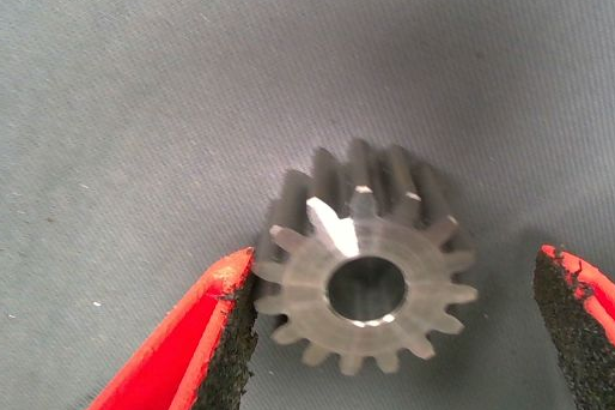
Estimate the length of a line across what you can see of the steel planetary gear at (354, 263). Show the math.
Real size ≈ 3.9 cm
Endpoints: (259, 311), (451, 216)
Size in pixels = √((451 - 259)² + (311 - 216)²) = 214 px
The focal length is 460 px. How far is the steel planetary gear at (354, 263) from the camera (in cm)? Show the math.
Distance = focal length × real size / size in pixels = 460 × 3.9 / 214 = 8.4 cm
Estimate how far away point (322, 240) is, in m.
0.08
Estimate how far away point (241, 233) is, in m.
0.11
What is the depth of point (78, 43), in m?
0.09
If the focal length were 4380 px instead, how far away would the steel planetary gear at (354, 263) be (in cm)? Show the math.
Distance = focal length × real size / size in pixels = 4380 × 3.9 / 214 = 79.8 cm
